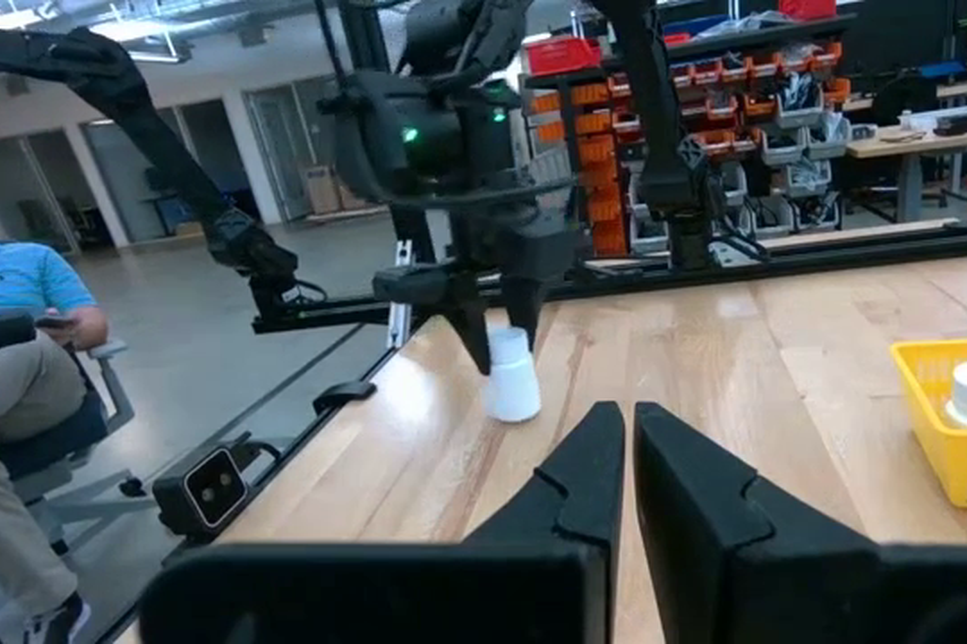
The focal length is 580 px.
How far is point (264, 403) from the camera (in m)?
2.48
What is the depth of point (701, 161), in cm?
68.4
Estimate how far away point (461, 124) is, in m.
0.40
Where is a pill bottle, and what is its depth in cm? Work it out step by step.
Location: (514, 385)
Edge pixels: (513, 328), (513, 421)
Apparent span = 421 − 328 = 93 px
Physical span ≈ 8.0 cm
Distance = focal length × physical span ÷ apparent span = 580 × 8.0 ÷ 93 = 49.9 cm
